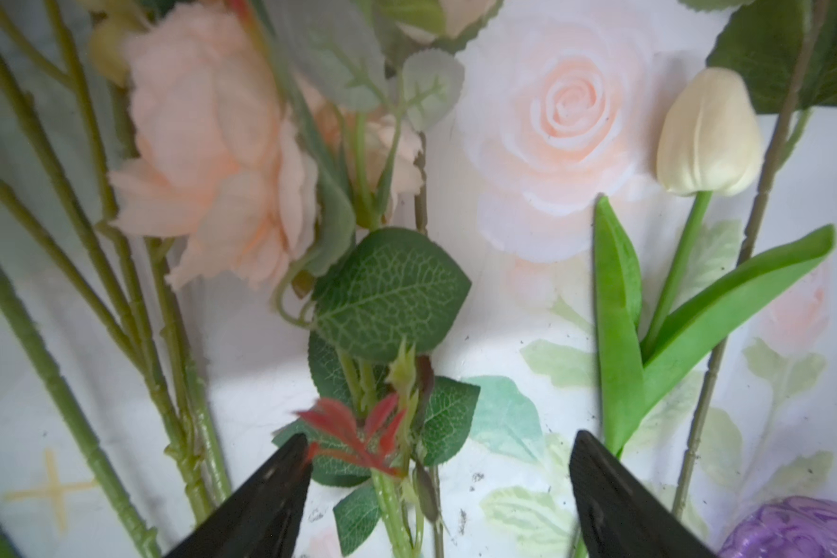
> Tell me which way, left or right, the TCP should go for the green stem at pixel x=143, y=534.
left
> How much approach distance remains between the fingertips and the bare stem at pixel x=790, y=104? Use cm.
7.4 cm
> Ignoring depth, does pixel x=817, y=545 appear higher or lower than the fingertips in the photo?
lower
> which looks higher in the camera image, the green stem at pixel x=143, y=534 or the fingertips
the fingertips
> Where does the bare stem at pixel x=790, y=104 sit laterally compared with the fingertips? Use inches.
5.2 in to the right
